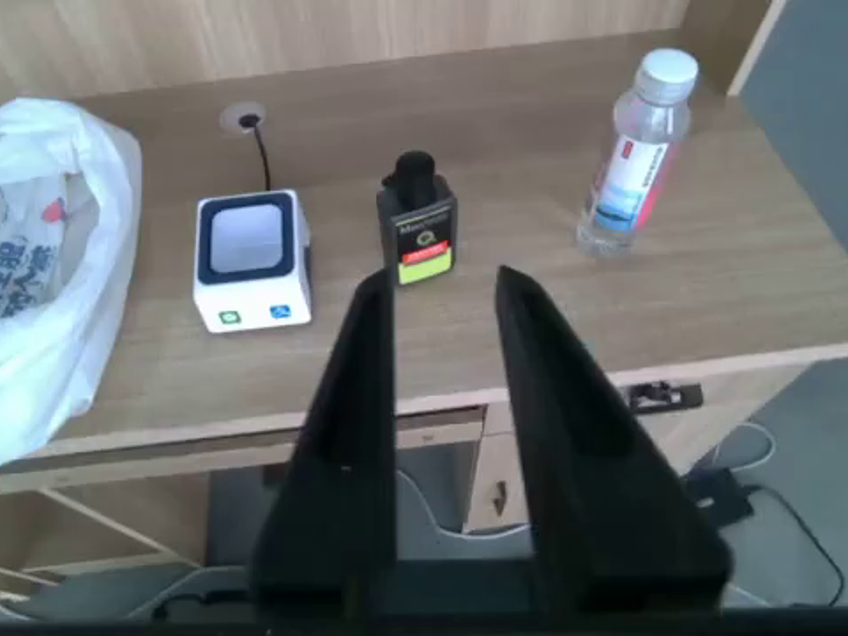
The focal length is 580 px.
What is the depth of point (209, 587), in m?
1.09
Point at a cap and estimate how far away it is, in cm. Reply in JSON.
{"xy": [670, 69], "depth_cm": 39.8}
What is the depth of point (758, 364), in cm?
52.0
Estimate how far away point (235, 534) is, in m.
1.14
